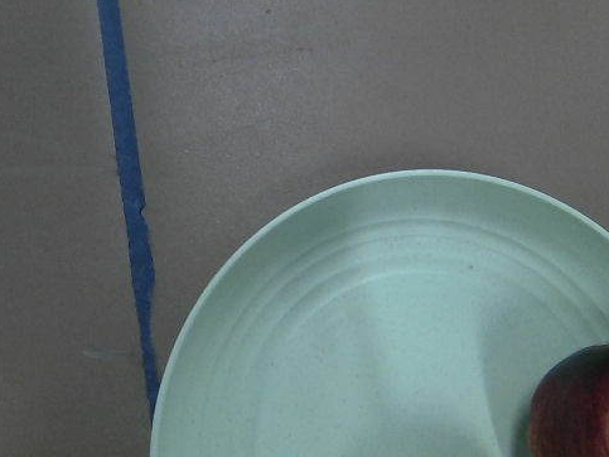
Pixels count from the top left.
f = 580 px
is the spot at pixel (201, 273) closer than 10cm to the camera

no

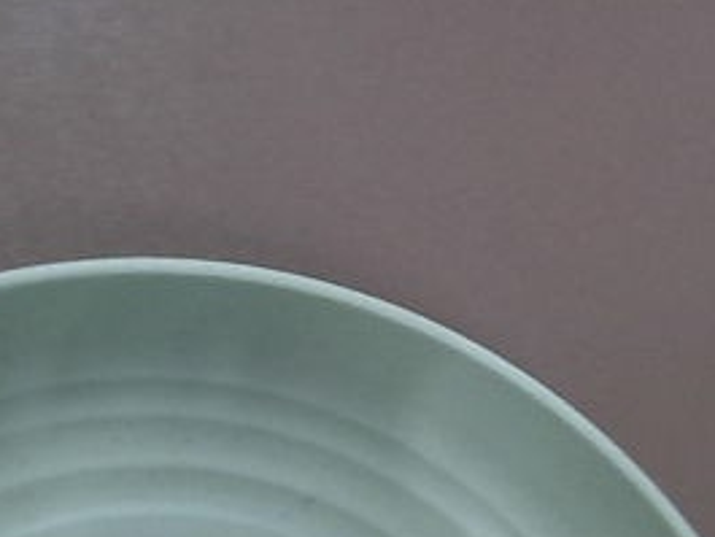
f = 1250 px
is the spot at pixel (284, 198) closer than 53cm to the camera

yes

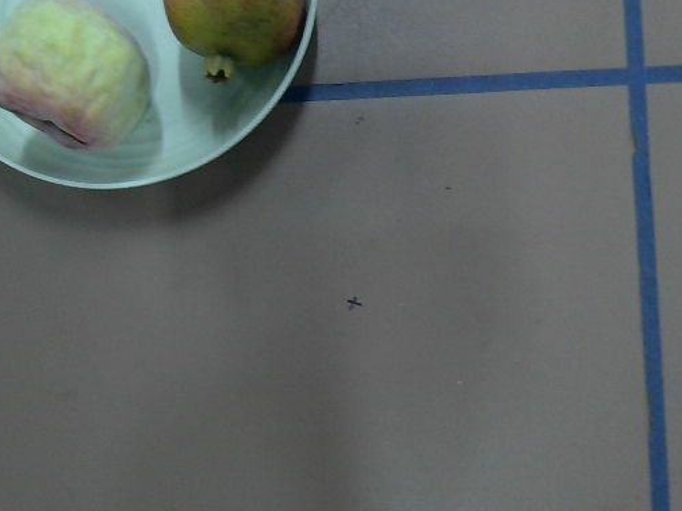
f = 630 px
is the spot at pixel (211, 365) closer than 72cm to the camera

yes

